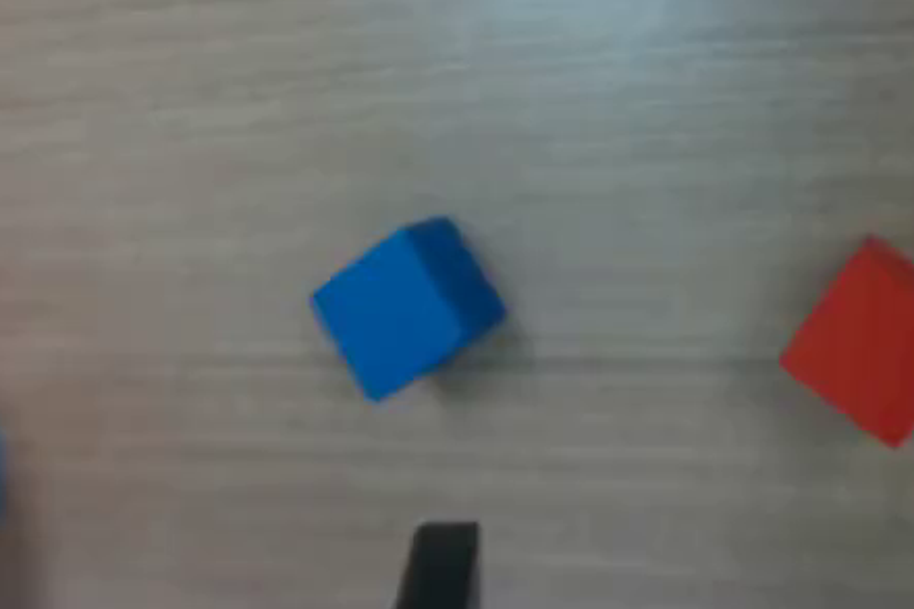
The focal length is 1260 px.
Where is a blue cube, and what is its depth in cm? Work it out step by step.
Position in the image: (401, 310)
Opposite edges: (339, 347), (477, 261)
Size in the image = √((477 - 339)² + (347 - 261)²) = 163 px
True size ≈ 3.4 cm
Depth = focal length · true size / size in the image = 1260 · 3.4 / 163 = 26.3 cm
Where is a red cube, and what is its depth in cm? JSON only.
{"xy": [885, 337], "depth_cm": 22.3}
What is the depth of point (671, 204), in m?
0.260
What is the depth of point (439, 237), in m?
0.265
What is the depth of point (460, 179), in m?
0.274
